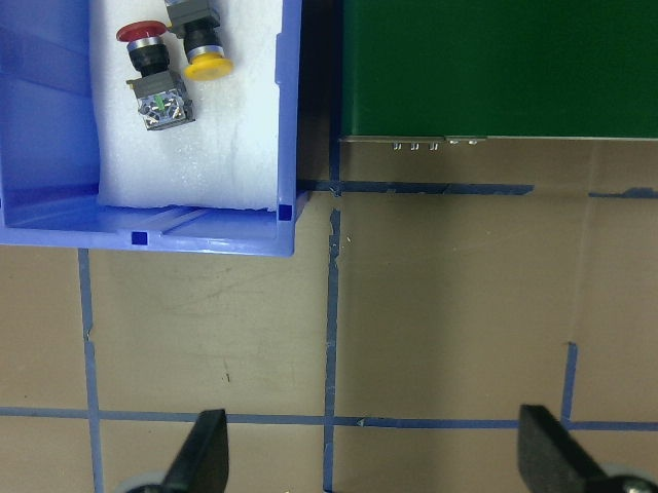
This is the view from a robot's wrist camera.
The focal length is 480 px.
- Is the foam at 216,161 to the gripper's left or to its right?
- Left.
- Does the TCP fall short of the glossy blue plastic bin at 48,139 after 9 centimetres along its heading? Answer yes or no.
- Yes.
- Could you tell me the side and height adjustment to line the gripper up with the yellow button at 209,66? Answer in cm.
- 10.9 centimetres to the left, then 17.4 centimetres up.
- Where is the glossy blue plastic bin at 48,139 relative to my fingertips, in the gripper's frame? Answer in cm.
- 22.9 centimetres to the left, then 11.7 centimetres up, then 21.4 centimetres forward.
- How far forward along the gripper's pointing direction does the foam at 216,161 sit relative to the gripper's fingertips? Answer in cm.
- 25.3 centimetres.
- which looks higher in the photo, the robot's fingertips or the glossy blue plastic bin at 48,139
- The glossy blue plastic bin at 48,139.
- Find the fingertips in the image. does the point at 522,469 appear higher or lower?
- Lower.
